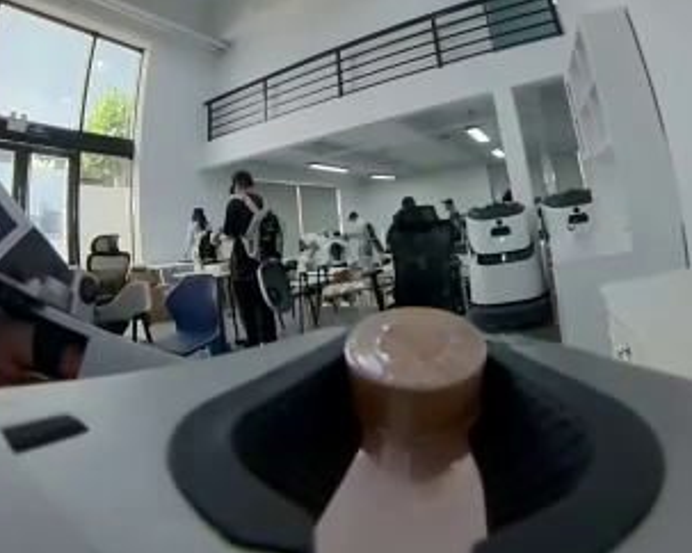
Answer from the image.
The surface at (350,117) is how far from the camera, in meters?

approximately 4.21 m

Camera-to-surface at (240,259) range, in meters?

approximately 3.01 m

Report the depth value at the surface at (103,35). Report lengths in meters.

approximately 4.25 m

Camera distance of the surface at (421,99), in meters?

approximately 3.63 m

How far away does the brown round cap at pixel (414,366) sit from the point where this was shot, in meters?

approximately 0.09 m

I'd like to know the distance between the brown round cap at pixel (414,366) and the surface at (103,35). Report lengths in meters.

approximately 6.85 m

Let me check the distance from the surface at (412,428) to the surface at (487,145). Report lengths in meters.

approximately 6.21 m

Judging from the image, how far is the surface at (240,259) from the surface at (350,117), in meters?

approximately 2.45 m

